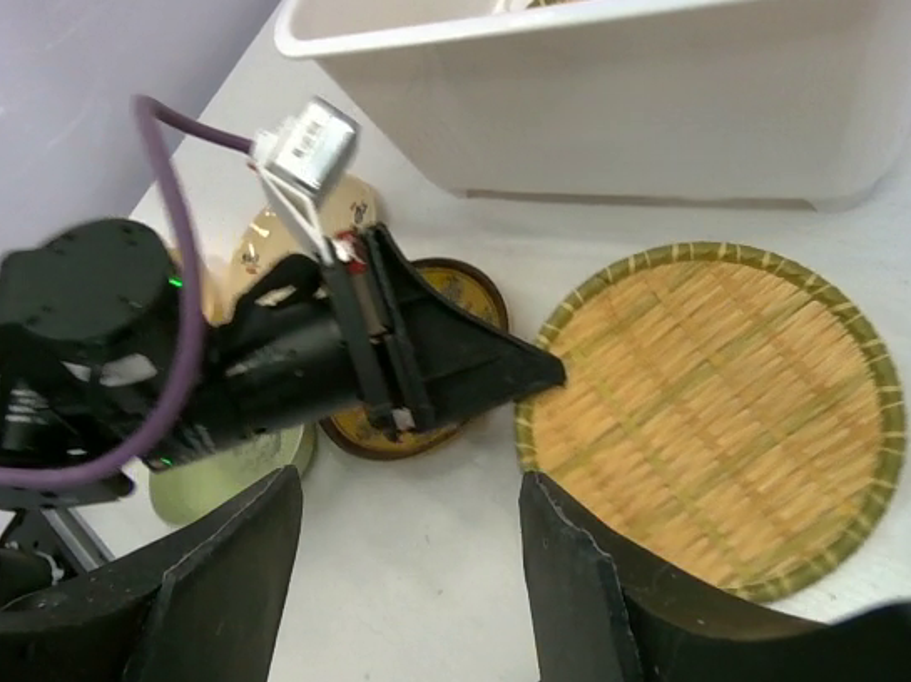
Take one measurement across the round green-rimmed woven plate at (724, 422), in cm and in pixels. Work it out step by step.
Physical span ≈ 17.3 cm
Opposite edges: (556, 310), (888, 501)
Span in pixels = √((888 − 556)² + (501 − 310)²) = 383 px
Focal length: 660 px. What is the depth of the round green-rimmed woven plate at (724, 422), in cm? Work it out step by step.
Depth = focal length × physical span ÷ span in pixels = 660 × 17.3 ÷ 383 = 29.8 cm
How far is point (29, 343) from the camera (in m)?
0.234
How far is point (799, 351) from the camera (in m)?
0.318
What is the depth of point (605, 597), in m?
0.078
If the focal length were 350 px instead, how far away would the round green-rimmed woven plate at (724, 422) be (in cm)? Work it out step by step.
Depth = focal length × physical span ÷ span in pixels = 350 × 17.3 ÷ 383 = 15.8 cm
